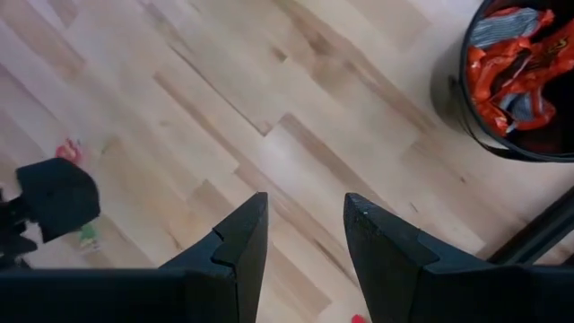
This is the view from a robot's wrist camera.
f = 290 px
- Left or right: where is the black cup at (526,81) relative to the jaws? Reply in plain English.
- To center on the black cup at (526,81), the arm must translate right.
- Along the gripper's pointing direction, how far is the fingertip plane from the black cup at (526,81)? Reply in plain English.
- In the pointing direction, the distance still to close between the jaws and the black cup at (526,81) is 7.2 in.
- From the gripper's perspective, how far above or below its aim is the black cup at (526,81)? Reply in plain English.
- Measured in the wrist cam image, the black cup at (526,81)'s vertical distance from the end effector's aim line is 1.2 in up.
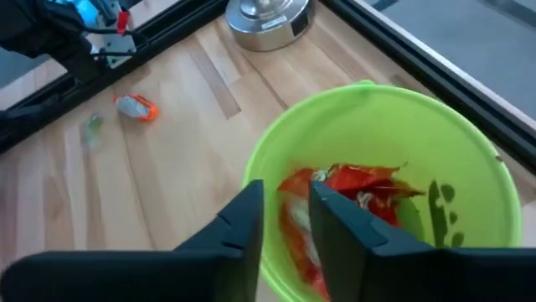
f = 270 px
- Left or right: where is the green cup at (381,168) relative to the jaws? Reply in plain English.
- To center on the green cup at (381,168), the arm must translate right.
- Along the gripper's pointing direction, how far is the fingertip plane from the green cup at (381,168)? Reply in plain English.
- In the pointing direction, the distance still to close between the jaws and the green cup at (381,168) is 4.1 in.
